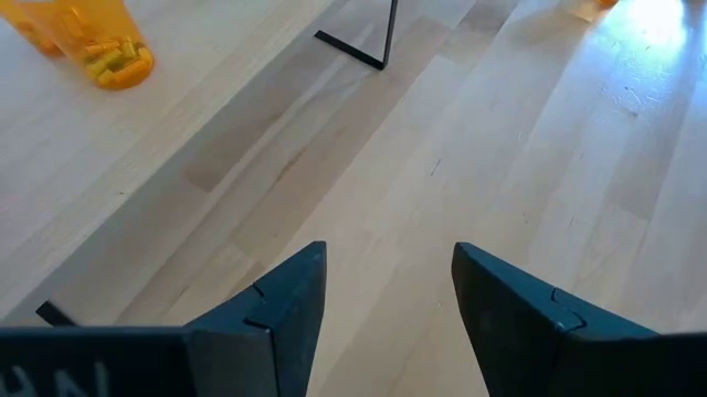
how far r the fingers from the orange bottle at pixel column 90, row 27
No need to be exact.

Approx. 21 cm

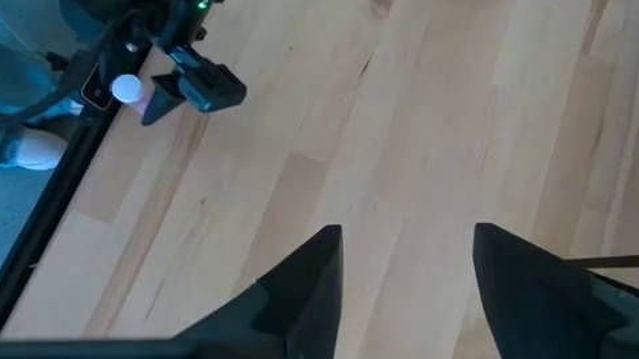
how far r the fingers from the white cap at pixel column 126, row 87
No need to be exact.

Approx. 40 cm

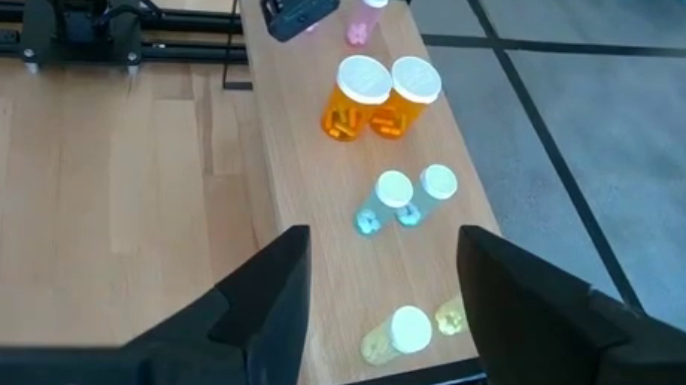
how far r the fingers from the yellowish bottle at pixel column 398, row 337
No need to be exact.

Approx. 20 cm

